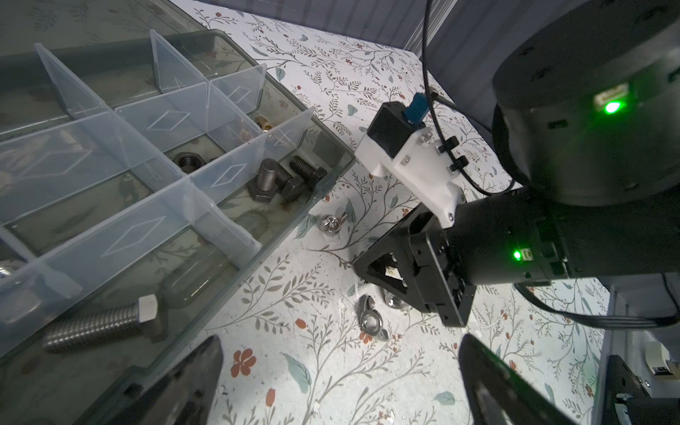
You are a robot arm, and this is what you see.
How far forward until the jaws are level with the silver bolt at [100, 323]?
(A) 2 in
(B) 1 in
B
Determine the left-right offset of the silver bolt at [100, 323] from the fingertips.
(A) left 5 in
(B) right 5 in
A
relative position of the organizer case at [332, 176] wrt fingertips in gripper coords
Roughly is fine.
left 0 in, then up 1 in, then forward 6 in
